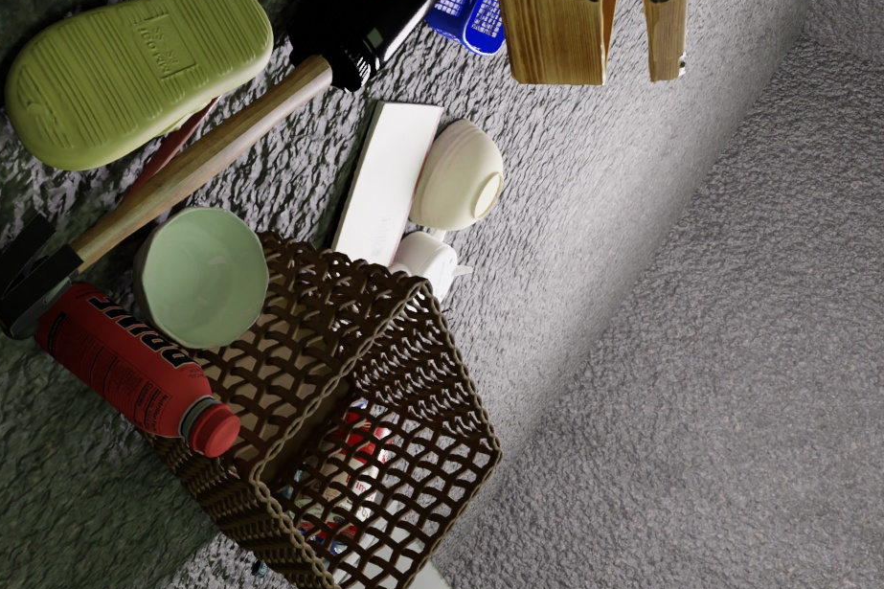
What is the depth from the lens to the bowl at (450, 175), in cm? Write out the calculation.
Edge pixels: (474, 124), (436, 229)
Actual size parallel to the image plane ≈ 14.5 cm
Size in pixels = √((474 - 436)² + (229 - 124)²) = 112 px
Focal length ≈ 880 px
Depth = focal length × actual size / size in pixels = 880 × 14.5 / 112 = 113.9 cm
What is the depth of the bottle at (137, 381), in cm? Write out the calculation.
Edge pixels: (53, 303), (230, 448)
Actual size parallel to the image plane ≈ 17.0 cm
Size in pixels = √((230 - 53)² + (448 - 303)²) = 229 px
Depth = focal length × actual size / size in pixels = 880 × 17.0 / 229 = 65.3 cm
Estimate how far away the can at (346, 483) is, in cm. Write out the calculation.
Edge pixels: (388, 423), (303, 535)
Actual size parallel to the image plane ≈ 15.6 cm
Size in pixels = √((388 - 303)² + (535 - 423)²) = 141 px
Depth = focal length × actual size / size in pixels = 880 × 15.6 / 141 = 97.4 cm
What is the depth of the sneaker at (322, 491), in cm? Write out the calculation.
Edge pixels: (360, 386), (295, 546)
Actual size parallel to the image plane ≈ 21.3 cm
Size in pixels = √((360 - 295)² + (546 - 386)²) = 173 px
Depth = focal length × actual size / size in pixels = 880 × 21.3 / 173 = 108.3 cm
